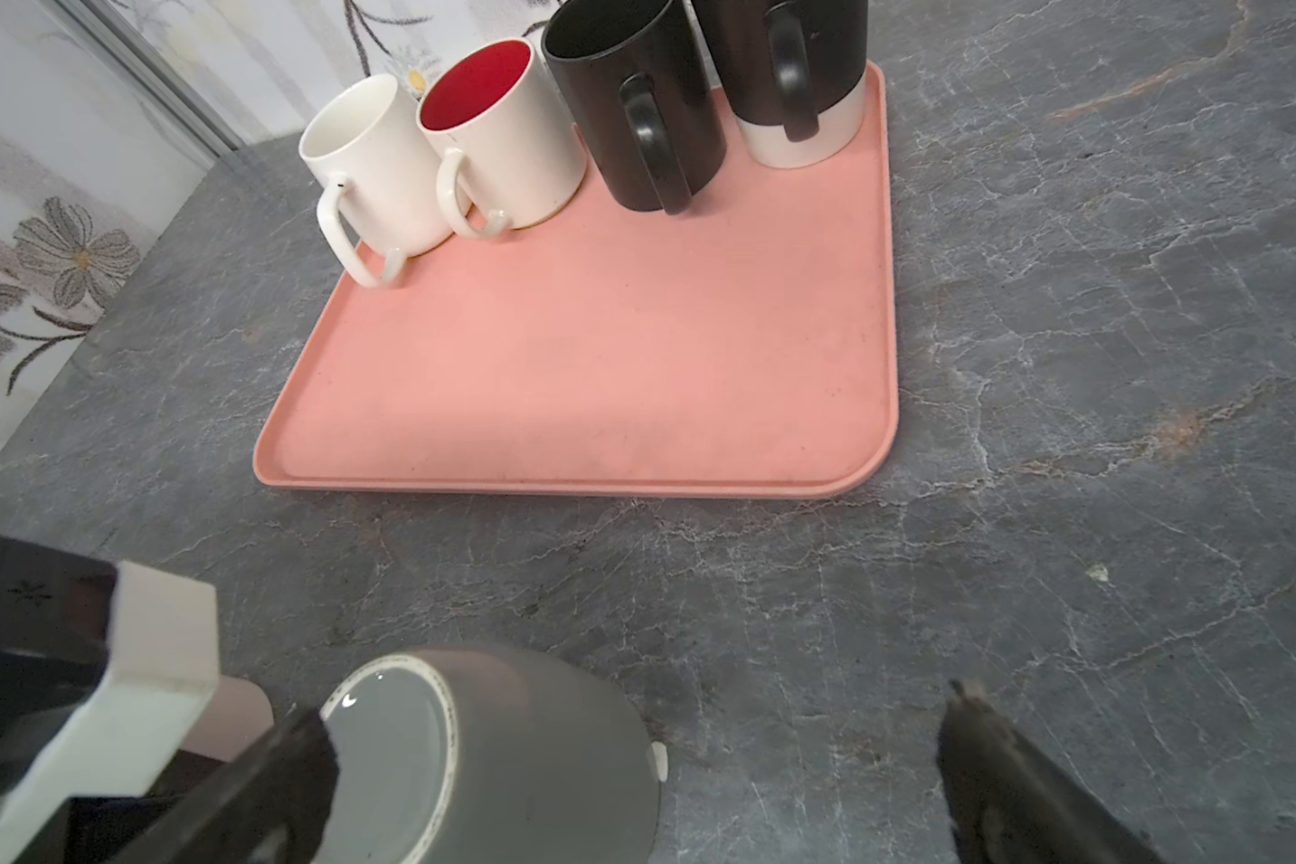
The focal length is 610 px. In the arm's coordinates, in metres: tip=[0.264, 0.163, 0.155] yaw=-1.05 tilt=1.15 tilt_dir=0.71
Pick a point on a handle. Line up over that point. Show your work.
Handle: pixel (788, 53)
Spot straight below the gripper: (803, 815)
Offset right in the picture ≈ 0.055 m (as if seen from straight overhead; perspective puts the point's pixel left of the landing spot)
Offset up in the picture ≈ 0.253 m
Picture right, in the arm's axes = (cos(yaw), sin(yaw)) = (cos(-1.05), sin(-1.05)) = (0.498, -0.867)
Picture up, in the arm's axes = (-sin(yaw), cos(yaw)) = (0.867, 0.498)
Move = offset right · picture right + offset up · picture up = 0.055 · (0.498, -0.867) + 0.253 · (0.867, 0.498) = (0.247, 0.078) m
Target = tip + move = (0.264, 0.163) + (0.247, 0.078) = (0.511, 0.241) m
Length of the move = √(0.247² + 0.078²) = 0.259 m
Already lined up (within 0.02 m)? 0.259 ≥ 0.02, so no
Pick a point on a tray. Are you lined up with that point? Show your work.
Tray: pixel (613, 351)
Spot straight below the gripper: (803, 815)
Offset right in the picture ≈ -0.064 m
Offset up in the picture ≈ 0.200 m
Picture right, in the arm's axes = (cos(yaw), sin(yaw)) = (cos(-1.05), sin(-1.05)) = (0.498, -0.867)
Picture up, in the arm's axes = (-sin(yaw), cos(yaw)) = (0.867, 0.498)
Move = offset right · picture right + offset up · picture up = -0.064 · (0.498, -0.867) + 0.200 · (0.867, 0.498) = (0.142, 0.155) m
Target = tip + move = (0.264, 0.163) + (0.142, 0.155) = (0.406, 0.318) m
Length of the move = √(0.142² + 0.155²) = 0.210 m
Lined up (within 0.02 m)? 0.210 ≥ 0.02, so no
